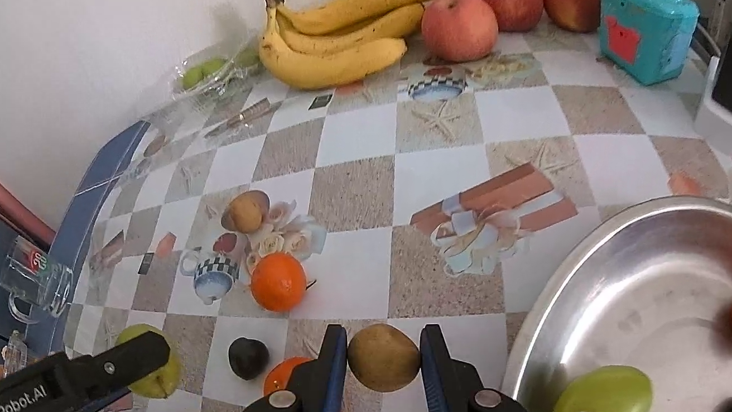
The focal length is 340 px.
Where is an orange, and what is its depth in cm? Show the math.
Position in the image: (277, 280)
Edge pixels: (278, 252), (278, 311)
Size in the image = 311 - 252 = 59 px
Physical size ≈ 3.6 cm
Distance from the camera = focal length · physical size / size in the image = 340 · 3.6 / 59 = 20.7 cm
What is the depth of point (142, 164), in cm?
40.3
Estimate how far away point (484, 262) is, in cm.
19.0
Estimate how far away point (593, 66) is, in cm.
23.6
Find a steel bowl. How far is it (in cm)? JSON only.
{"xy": [646, 295], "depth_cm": 14.6}
